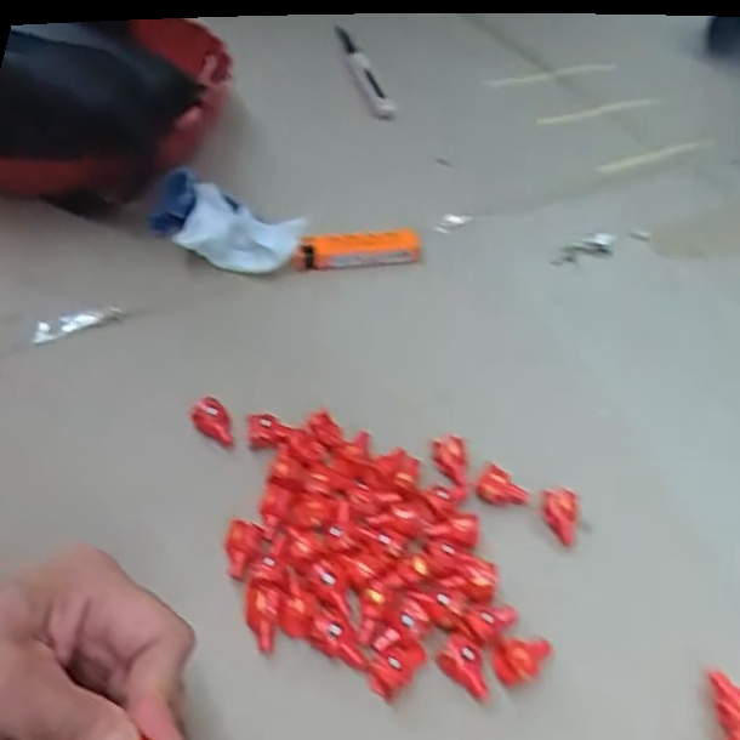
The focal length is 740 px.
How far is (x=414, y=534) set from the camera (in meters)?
0.34

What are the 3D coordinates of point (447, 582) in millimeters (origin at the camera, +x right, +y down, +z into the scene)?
(34, 94, 328)

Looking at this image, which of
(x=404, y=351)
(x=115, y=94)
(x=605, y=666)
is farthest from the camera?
(x=404, y=351)

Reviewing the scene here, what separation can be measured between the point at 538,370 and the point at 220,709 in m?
0.36

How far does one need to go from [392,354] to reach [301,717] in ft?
1.19

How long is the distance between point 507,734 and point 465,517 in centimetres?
9.3

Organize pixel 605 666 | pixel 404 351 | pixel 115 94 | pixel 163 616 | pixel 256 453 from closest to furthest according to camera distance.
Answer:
pixel 163 616, pixel 605 666, pixel 256 453, pixel 115 94, pixel 404 351

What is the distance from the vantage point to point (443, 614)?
12.37 inches

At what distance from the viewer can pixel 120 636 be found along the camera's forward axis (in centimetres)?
25.5

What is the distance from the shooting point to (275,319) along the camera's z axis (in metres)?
0.66

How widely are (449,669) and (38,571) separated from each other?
0.17 m

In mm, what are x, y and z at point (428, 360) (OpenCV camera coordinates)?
(48, -7, 608)

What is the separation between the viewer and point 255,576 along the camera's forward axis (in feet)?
1.05

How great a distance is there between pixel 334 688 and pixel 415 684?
3.3 centimetres

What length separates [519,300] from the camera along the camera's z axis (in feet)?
1.69

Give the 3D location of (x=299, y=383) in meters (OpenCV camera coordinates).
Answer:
(-0.066, 0.013, 0.686)

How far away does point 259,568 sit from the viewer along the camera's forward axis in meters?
0.32

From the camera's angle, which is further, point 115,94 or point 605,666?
point 115,94

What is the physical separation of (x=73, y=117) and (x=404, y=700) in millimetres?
380

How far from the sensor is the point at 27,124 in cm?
45.8

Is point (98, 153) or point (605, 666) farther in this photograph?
point (98, 153)

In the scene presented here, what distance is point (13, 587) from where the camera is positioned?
254 millimetres

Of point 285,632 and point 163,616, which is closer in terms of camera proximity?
point 163,616
